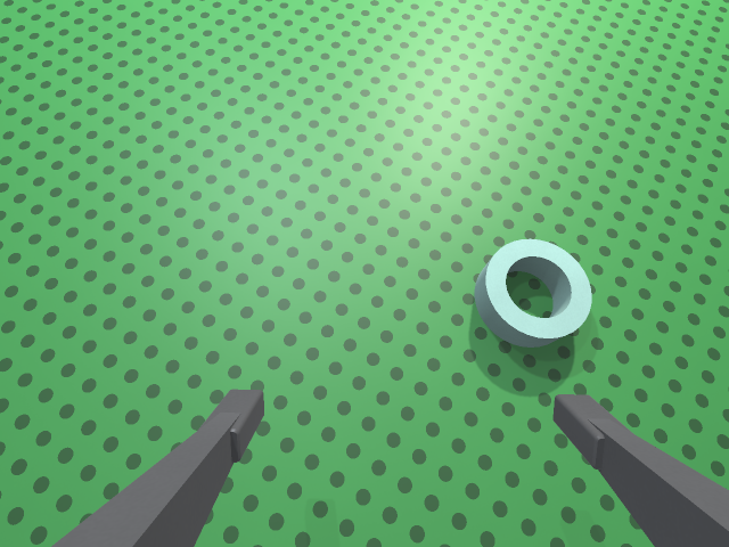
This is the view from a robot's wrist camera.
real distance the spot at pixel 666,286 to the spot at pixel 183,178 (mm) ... 277
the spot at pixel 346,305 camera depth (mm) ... 208
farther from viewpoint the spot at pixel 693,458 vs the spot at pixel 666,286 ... spot at pixel 666,286
